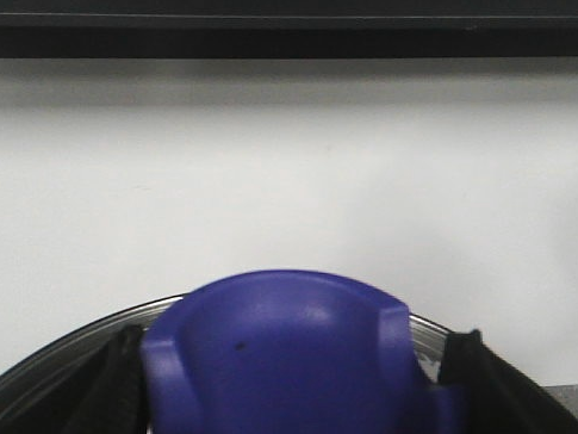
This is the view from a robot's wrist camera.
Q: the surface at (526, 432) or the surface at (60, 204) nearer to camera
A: The surface at (526, 432)
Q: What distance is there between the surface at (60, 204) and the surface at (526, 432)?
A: About 375 mm
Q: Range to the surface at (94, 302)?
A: About 441 mm
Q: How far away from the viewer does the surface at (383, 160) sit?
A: About 409 mm
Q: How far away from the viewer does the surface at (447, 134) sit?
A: About 404 mm
